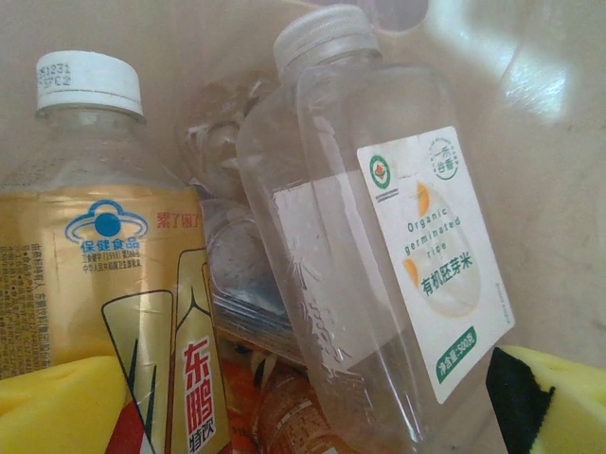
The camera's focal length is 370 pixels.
Q1. Pretend the robot grabs the white cap seen at (72, 76) and brings it to the green label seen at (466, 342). Does the gripper carry it left or right in the frame?
A1. right

Q2. To drag the green label across to the white cap seen at (72, 76), does it go up or down in the image?
A2. up

